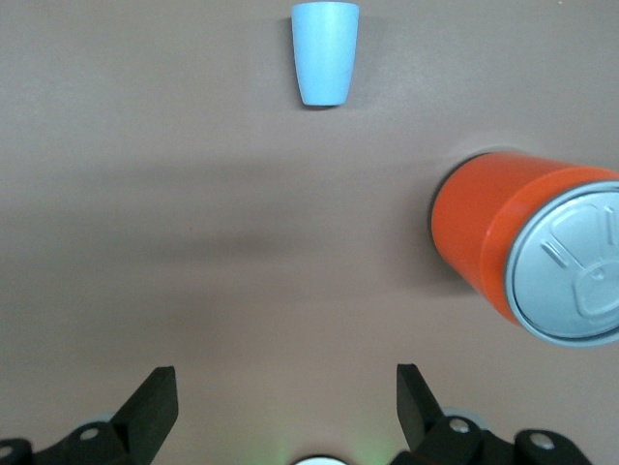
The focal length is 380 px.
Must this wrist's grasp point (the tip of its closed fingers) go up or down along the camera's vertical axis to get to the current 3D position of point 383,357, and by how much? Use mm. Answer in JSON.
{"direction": "down", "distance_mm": 140}

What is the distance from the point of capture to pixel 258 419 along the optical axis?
638 millimetres

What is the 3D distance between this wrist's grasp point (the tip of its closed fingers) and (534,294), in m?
0.288

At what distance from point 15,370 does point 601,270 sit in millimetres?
817

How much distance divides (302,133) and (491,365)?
0.478 metres

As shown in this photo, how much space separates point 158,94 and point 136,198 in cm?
14.5

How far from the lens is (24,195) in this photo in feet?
1.722

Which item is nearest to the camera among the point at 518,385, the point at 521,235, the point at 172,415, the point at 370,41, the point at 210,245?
the point at 172,415

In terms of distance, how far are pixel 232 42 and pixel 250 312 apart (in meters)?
0.380

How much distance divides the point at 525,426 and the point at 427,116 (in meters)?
0.558

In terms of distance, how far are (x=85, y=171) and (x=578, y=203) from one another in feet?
1.917

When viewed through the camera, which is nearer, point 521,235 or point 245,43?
point 521,235

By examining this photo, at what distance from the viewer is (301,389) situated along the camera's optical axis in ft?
2.038

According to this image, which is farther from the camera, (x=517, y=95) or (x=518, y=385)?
(x=518, y=385)

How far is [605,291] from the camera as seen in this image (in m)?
0.348

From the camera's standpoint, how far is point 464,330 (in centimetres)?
59.1

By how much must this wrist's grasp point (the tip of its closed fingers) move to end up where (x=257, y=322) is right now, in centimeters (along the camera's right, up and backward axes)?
(-7.4, -7.8, -42.1)

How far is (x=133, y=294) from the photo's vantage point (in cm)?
57.0

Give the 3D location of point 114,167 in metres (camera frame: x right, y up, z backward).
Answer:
(-0.273, 0.093, -0.515)

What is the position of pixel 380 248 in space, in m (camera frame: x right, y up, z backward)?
(0.101, -0.021, -0.550)

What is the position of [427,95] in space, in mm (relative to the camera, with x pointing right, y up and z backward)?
(153, 182, -490)

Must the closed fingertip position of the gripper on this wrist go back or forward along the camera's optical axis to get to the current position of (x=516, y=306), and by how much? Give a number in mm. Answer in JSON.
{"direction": "forward", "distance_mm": 190}

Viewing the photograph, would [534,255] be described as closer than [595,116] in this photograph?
Yes

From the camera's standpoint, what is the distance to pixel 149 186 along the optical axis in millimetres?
523

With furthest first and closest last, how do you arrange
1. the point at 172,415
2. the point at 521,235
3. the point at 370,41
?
the point at 370,41, the point at 521,235, the point at 172,415

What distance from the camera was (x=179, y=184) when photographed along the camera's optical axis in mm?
522

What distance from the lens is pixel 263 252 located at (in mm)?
552
